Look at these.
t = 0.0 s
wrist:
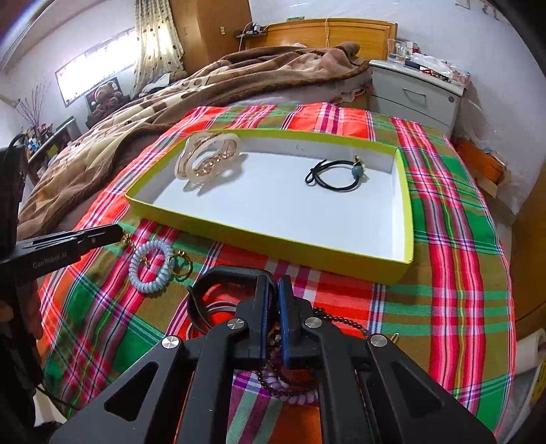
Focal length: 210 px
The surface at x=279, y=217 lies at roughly 18.9 cm from the camera.
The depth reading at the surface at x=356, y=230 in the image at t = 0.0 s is 17.0 cm.
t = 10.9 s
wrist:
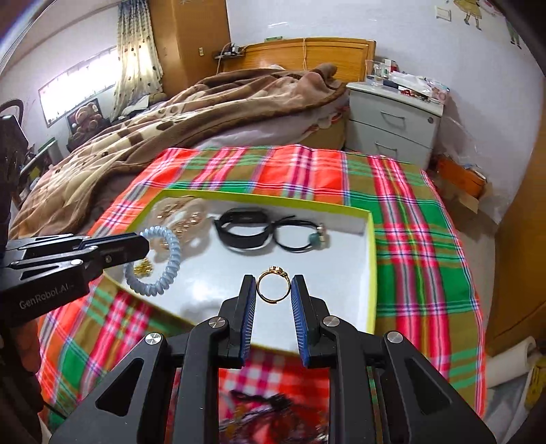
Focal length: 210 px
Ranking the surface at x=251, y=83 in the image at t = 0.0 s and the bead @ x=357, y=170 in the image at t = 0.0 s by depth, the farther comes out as the surface at x=251, y=83 in the image at t = 0.0 s.
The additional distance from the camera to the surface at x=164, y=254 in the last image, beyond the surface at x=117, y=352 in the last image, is 8.2 cm.
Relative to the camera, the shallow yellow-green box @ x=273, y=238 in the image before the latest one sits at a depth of 13.9 cm.
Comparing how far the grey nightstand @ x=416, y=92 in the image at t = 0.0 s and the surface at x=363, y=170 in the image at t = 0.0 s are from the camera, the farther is the grey nightstand @ x=416, y=92 in the image at t = 0.0 s.
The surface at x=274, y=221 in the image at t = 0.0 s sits 18.6 cm from the camera.
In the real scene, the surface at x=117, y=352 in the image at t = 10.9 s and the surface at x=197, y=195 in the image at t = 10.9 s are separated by 21.9 cm, point to point.
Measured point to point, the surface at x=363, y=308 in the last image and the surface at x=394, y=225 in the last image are 12.7 cm apart.
